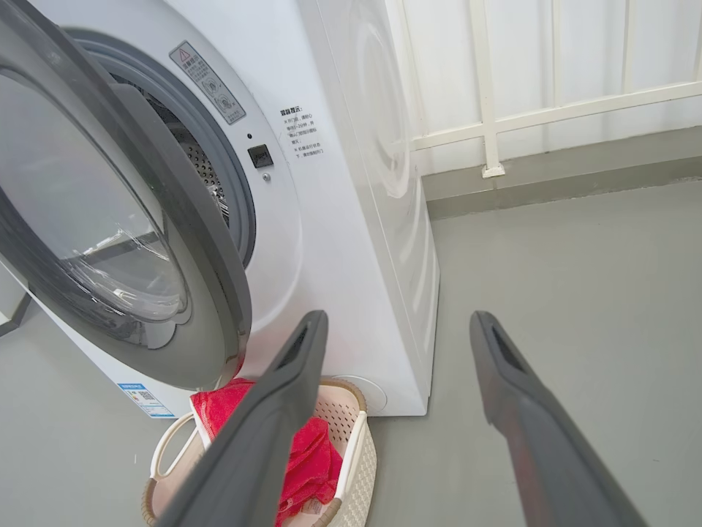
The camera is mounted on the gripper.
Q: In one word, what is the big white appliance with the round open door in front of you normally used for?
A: Laundry
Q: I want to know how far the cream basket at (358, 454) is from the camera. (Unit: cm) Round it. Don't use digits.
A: forty-two centimetres
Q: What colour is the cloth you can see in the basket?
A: The cloth in the basket is bright red.
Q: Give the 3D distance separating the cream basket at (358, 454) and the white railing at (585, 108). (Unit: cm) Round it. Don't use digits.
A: one hundred twenty-two centimetres
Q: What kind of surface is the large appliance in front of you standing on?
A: It is standing on a smooth, plain grey floor.
